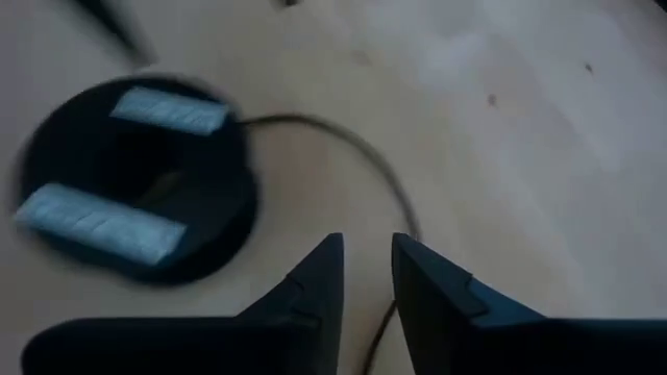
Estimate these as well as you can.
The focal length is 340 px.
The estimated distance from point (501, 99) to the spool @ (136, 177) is 6.9 in.
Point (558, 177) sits 6.5 in from the camera.
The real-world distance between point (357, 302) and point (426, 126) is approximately 3.6 in.
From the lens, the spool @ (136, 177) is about 4.2 in away.
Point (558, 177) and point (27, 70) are 10.0 in apart.
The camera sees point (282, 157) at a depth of 5.9 in.
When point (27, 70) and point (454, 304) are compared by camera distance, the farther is point (27, 70).
